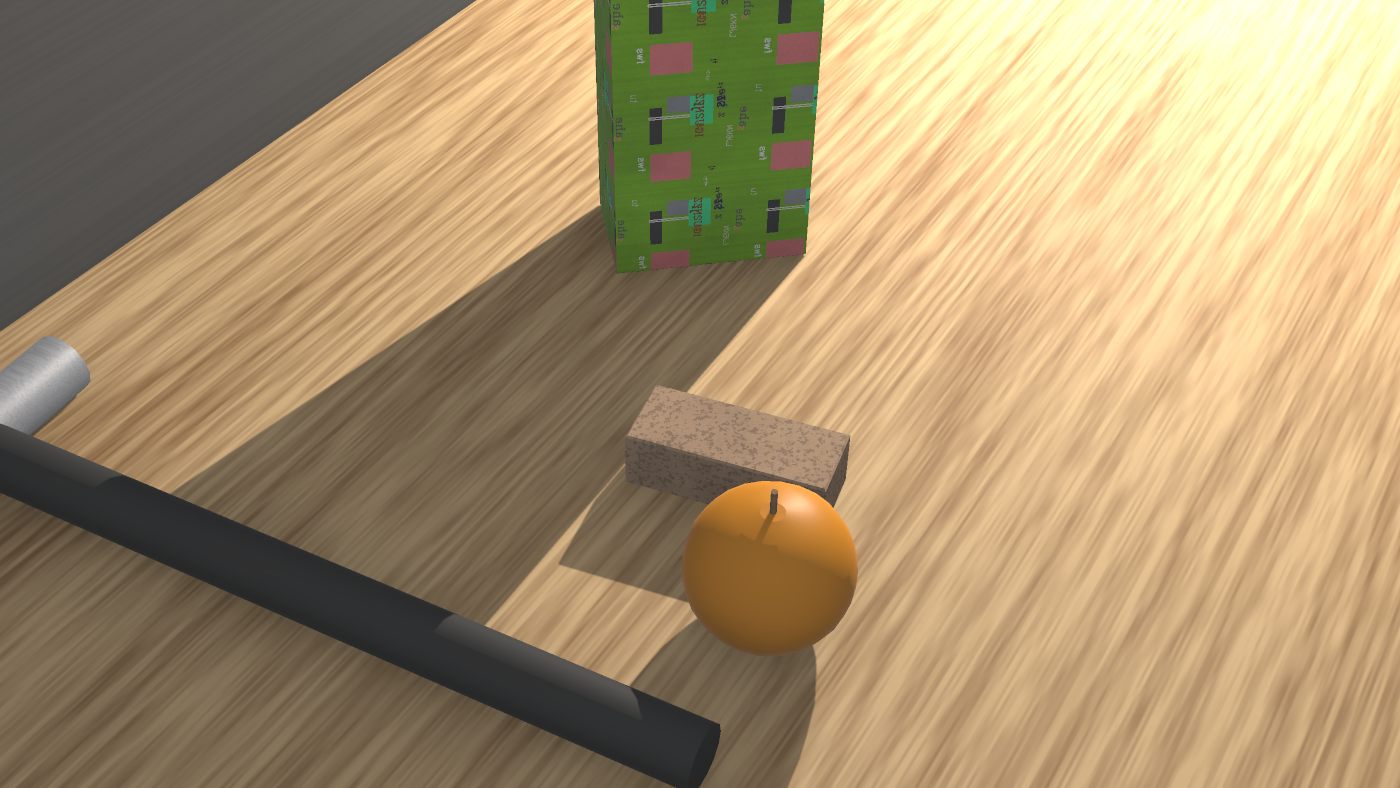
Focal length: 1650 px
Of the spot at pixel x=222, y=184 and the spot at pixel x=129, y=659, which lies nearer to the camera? spot at pixel x=129, y=659
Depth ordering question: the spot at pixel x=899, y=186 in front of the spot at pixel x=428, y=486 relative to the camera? no
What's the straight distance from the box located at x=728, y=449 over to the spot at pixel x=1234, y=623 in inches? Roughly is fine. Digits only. 8
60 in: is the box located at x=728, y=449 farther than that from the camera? no
